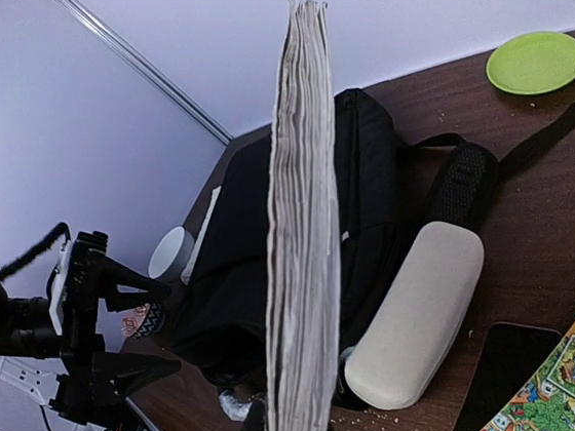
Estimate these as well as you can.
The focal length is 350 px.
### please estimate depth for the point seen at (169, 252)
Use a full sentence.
Seen from the camera, the point seen at (169, 252) lies at a depth of 25.5 inches.

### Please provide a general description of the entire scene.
A dark brown tabletop holds a black backpack, an elongated off-white case, a green plate, a flat black object and a colourful illustrated item. A stack of pale, paper-like sheets stands upright in the foreground, and part of a black gripper is visible at the left. A plain, pale wall forms the background.

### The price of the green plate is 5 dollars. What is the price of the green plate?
5 dollars

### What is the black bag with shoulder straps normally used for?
Carrying personal belongings

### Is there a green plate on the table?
Yes, a green plate is on the table.

